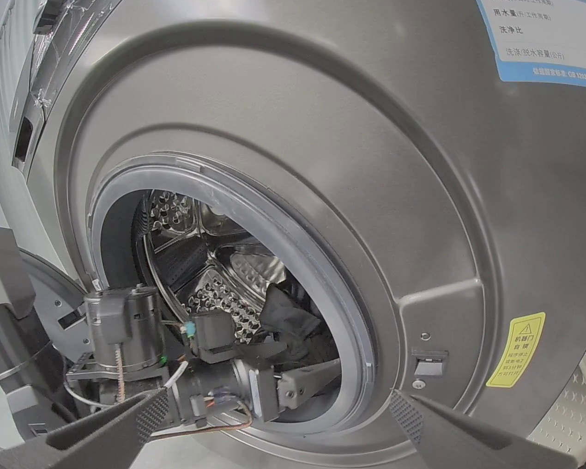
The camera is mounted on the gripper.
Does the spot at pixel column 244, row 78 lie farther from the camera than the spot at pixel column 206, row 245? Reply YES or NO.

NO

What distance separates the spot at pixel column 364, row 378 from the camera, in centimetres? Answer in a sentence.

The camera sees the spot at pixel column 364, row 378 at a depth of 13.6 cm.

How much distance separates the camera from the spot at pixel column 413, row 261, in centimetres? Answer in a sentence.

By my estimate, the spot at pixel column 413, row 261 is 10.4 cm from the camera.

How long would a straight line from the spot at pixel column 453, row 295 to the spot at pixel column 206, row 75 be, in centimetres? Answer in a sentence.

The 3D distance between the spot at pixel column 453, row 295 and the spot at pixel column 206, row 75 comes to 15.6 cm.

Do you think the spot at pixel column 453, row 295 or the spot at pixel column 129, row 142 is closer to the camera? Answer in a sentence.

When the spot at pixel column 453, row 295 and the spot at pixel column 129, row 142 are compared by distance to the camera, the closer is the spot at pixel column 453, row 295.

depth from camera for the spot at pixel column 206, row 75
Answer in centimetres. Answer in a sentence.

In camera coordinates, the spot at pixel column 206, row 75 has a depth of 10.3 cm.

